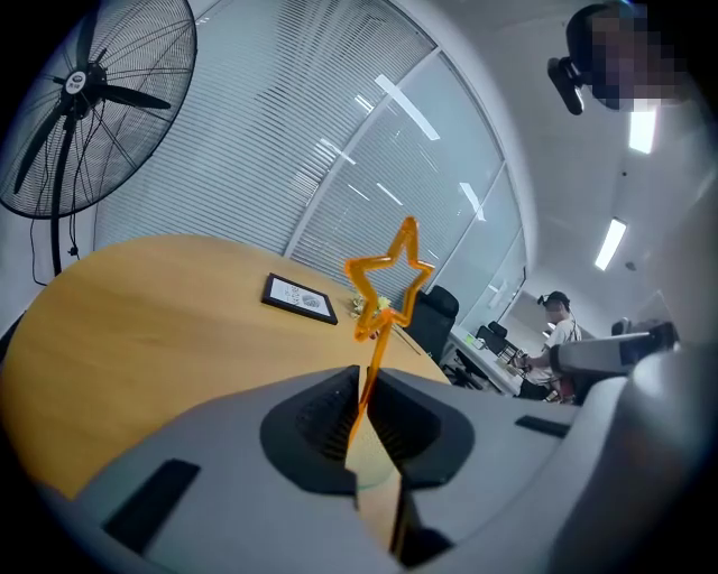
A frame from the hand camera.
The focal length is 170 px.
Compute the depth difference, the spot at column 458, row 351 minus the orange star stick @ column 387, row 281.
A. 67.3 in B. 39.6 in
B
Depth to the spot at column 486, row 197, please.
A. 172.9 in B. 45.8 in C. 71.3 in D. 111.0 in
B
Need to know if the spot at column 475, row 197 is further from the camera than the spot at column 251, row 169.
A. Yes B. No
A
